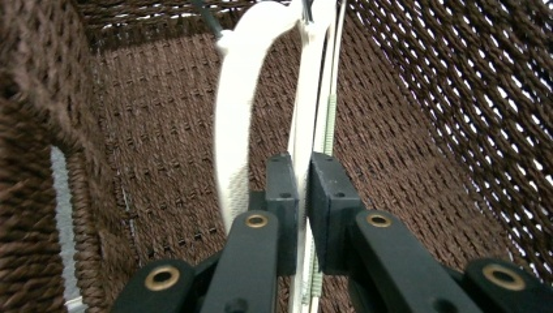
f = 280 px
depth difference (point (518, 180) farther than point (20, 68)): 10.2 cm
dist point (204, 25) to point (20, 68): 17.6 cm
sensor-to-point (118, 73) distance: 22.2 cm
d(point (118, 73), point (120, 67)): 0.7 cm
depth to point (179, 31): 24.8 cm
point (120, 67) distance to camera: 22.5 cm
